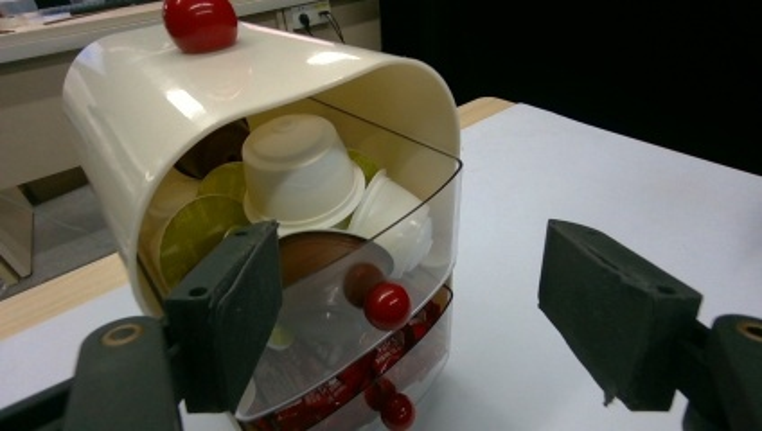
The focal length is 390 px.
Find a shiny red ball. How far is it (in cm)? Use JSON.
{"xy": [200, 22], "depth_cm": 13.9}
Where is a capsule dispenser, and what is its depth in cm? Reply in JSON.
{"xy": [270, 180], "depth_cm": 14.5}
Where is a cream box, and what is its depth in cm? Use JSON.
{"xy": [225, 99], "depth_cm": 10.9}
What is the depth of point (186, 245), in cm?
16.8
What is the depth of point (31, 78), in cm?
119.1
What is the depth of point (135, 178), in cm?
10.0
